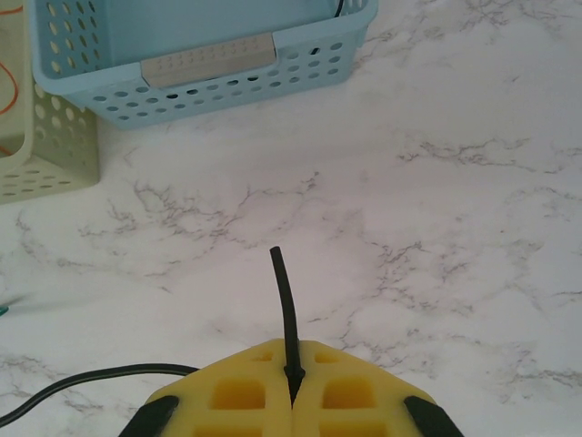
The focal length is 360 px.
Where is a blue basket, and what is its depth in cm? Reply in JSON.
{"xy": [95, 47], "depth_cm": 28.3}
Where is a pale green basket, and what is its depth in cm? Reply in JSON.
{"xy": [49, 136], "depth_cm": 22.8}
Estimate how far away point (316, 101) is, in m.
0.287
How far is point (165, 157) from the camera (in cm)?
28.9
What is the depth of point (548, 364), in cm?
24.0
